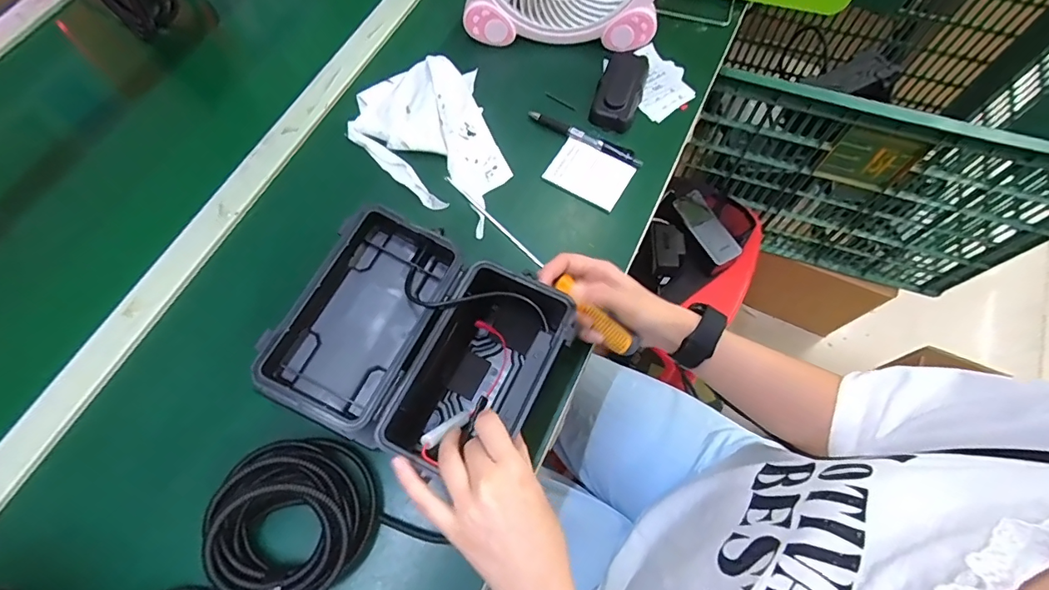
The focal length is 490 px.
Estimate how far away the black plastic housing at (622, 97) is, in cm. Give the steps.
Edge pixels: (631, 52), (607, 130)
Physical span across the view ~ 9.7 cm
Span in pixels = sqrt((631 - 607)**2 + (130 - 52)**2) = 82 px
Distance from the camera = focal length * physical span / span in pixels = 490 * 9.7 / 82 = 58.0 cm
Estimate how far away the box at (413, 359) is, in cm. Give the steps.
Edge pixels: (303, 291), (533, 404)
Physical span across the view ~ 22.5 cm
Span in pixels = sqrt((533 - 303)**2 + (404 - 291)**2) = 256 px
Distance from the camera = focal length * physical span / span in pixels = 490 * 22.5 / 256 = 43.1 cm
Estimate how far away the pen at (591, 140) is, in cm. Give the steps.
Edge pixels: (528, 113), (642, 163)
Physical span across the view ~ 14.5 cm
Span in pixels = sqrt((642 - 528)**2 + (163 - 113)**2) = 124 px
Distance from the camera = focal length * physical span / span in pixels = 490 * 14.5 / 124 = 57.3 cm
